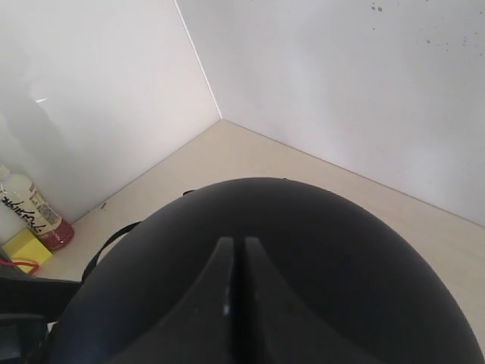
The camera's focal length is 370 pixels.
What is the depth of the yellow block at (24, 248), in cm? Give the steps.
Physical size ≈ 8.1 cm
Endpoints: (14, 236), (36, 263)
Size in pixels = √((36 − 14)² + (263 − 236)²) = 35 px
Distance from the camera = focal length × physical size ÷ size in pixels = 370 × 8.1 ÷ 35 = 85.6 cm
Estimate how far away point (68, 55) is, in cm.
76.5
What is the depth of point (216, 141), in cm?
101.8
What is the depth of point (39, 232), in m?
0.84
